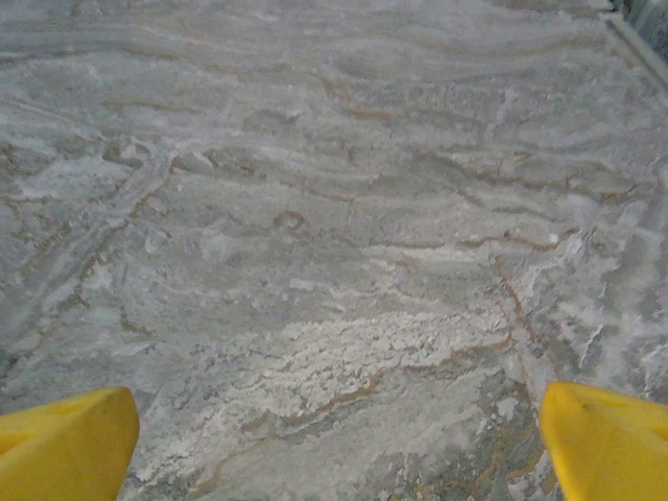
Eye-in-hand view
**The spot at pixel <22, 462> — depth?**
6.2 centimetres

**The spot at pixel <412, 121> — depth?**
24.1 centimetres

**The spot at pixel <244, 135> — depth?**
23.4 centimetres

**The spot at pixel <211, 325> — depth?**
16.5 centimetres

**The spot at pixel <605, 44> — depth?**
29.5 centimetres

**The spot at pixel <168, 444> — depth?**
13.9 centimetres

